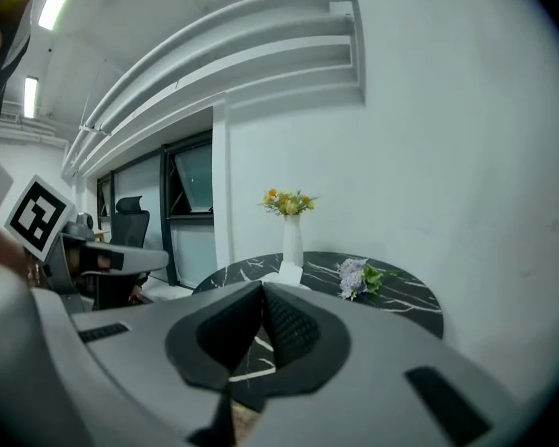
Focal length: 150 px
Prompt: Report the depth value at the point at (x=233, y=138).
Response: 93.1 centimetres.

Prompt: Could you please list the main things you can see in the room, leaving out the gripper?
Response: Round table, vase, flowers, office chair, window, pipes, ceiling lights

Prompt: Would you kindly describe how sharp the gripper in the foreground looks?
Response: Somewhat blurry and soft

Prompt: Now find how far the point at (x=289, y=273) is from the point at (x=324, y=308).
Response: 38.8 centimetres.

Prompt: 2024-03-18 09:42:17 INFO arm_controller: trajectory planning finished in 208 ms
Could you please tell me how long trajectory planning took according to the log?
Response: Trajectory planning took 208 ms.

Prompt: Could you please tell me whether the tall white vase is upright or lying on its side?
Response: The vase is standing upright.

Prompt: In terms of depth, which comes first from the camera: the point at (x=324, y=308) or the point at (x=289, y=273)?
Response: The point at (x=324, y=308).

